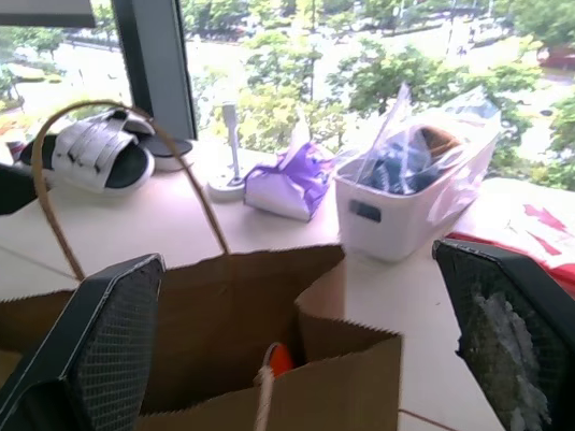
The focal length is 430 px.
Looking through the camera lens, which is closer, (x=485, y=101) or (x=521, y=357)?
(x=521, y=357)

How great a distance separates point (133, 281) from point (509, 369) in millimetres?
70

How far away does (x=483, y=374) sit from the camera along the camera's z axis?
3.13 inches

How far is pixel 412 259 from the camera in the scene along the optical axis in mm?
463

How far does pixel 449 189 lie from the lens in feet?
1.60

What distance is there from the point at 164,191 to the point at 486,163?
45.6 cm

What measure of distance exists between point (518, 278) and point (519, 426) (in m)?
0.02

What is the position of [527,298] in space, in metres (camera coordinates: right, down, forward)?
(0.039, 0.014, 0.070)

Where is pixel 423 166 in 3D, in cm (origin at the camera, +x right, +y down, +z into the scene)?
(14.9, -5.3, 47.4)

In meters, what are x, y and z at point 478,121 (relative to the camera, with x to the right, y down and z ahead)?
(0.252, -0.123, 0.575)

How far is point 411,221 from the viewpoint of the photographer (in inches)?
17.82

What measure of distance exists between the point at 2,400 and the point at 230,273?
0.20 metres

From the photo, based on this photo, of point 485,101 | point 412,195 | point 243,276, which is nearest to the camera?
point 243,276

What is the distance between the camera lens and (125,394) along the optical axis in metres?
0.07

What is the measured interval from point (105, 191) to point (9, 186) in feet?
1.40

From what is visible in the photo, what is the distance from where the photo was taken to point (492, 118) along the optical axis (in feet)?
1.95

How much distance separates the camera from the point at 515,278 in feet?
0.24

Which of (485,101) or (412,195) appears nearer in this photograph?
(412,195)

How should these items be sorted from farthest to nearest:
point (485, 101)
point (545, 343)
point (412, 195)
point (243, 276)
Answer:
point (485, 101), point (412, 195), point (243, 276), point (545, 343)

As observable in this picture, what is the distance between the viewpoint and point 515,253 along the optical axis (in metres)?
0.08

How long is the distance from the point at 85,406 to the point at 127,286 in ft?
0.08

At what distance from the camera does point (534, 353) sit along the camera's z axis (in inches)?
2.64

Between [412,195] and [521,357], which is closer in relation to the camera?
[521,357]
